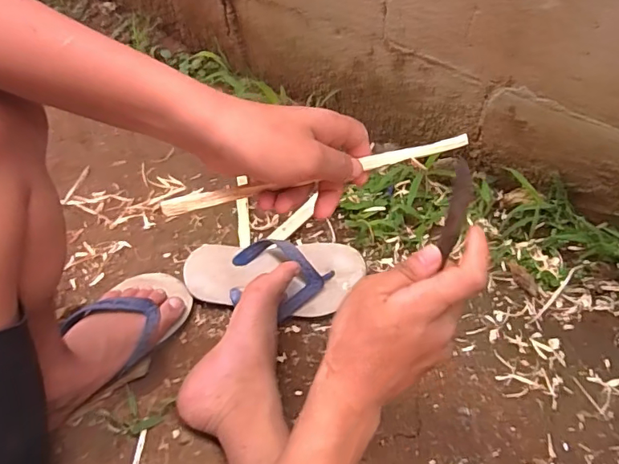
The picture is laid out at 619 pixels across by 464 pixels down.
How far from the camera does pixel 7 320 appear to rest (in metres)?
0.365

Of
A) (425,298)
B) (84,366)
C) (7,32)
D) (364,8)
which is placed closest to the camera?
(7,32)

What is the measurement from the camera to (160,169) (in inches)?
33.44

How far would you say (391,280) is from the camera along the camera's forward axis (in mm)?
345

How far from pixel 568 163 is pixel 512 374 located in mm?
262

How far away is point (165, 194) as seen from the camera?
31.73 inches

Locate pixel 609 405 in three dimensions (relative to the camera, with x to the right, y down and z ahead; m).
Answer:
(0.326, 0.185, 0.560)

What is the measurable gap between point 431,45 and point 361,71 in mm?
143

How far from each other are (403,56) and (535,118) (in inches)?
7.40

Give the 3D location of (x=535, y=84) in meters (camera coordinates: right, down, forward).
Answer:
(0.260, -0.171, 0.550)

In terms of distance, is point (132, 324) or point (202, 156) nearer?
point (202, 156)

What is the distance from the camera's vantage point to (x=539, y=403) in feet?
1.879

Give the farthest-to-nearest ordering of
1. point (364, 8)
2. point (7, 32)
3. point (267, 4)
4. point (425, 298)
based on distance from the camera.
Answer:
1. point (267, 4)
2. point (364, 8)
3. point (425, 298)
4. point (7, 32)

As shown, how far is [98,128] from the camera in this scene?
3.059ft

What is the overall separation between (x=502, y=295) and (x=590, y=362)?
0.119 meters

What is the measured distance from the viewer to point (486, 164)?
689mm

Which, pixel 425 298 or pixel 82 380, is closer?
pixel 425 298

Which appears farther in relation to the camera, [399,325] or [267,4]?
[267,4]

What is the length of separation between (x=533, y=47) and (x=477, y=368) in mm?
372

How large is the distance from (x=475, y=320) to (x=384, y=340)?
34.9cm

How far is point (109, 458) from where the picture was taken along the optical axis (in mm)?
599

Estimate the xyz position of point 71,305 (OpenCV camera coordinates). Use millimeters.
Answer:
(-323, 96, 689)

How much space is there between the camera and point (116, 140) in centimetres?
92.3
